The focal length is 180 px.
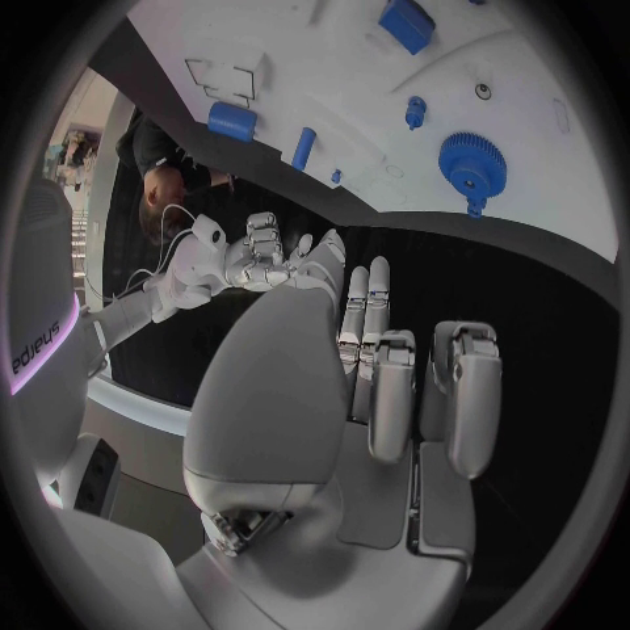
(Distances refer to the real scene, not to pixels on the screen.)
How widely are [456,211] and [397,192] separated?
0.294 ft

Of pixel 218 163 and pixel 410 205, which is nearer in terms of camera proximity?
pixel 410 205

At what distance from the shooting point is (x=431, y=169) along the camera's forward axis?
0.455 ft

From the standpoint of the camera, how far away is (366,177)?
233 mm

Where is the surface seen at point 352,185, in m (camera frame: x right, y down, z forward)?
(0.065, -0.189, 0.284)

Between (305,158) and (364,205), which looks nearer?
(305,158)

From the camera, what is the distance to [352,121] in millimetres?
132

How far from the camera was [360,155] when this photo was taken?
16.6 centimetres

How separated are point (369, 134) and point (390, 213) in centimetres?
22.8

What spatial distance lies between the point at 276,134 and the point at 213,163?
429 mm

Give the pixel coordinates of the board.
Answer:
[328,54]

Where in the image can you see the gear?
(473, 163)

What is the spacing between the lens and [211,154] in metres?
0.37

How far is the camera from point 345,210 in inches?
19.31

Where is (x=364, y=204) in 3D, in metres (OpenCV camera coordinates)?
(0.110, -0.208, 0.371)

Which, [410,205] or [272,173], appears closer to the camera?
[410,205]

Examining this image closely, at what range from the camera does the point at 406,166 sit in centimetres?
15.7

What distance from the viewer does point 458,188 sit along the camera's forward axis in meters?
0.11

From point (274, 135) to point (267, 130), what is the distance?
0.01 m
